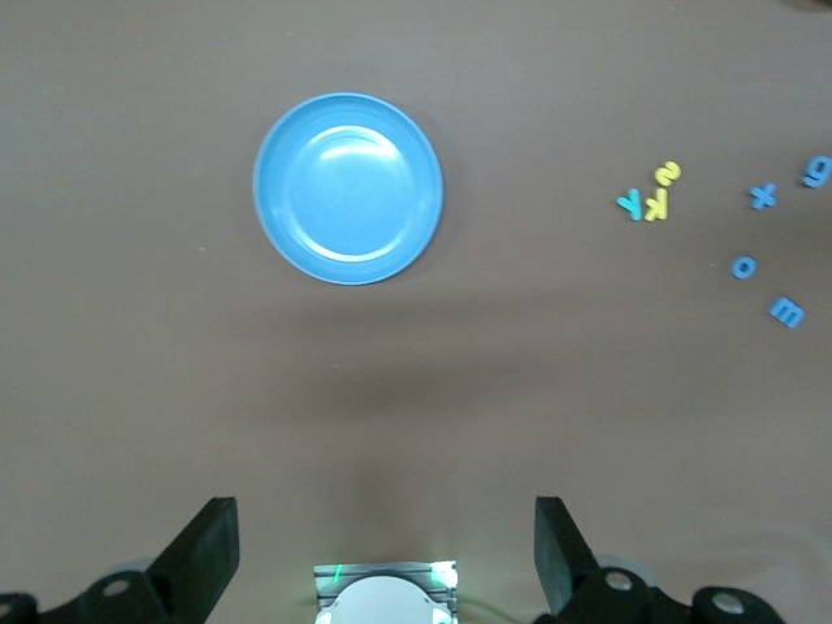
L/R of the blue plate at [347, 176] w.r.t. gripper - Left.
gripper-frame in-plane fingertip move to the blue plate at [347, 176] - Left 6.8 cm, up 18.1 cm.
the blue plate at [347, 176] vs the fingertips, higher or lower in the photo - Higher.
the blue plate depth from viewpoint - 54.3 cm.
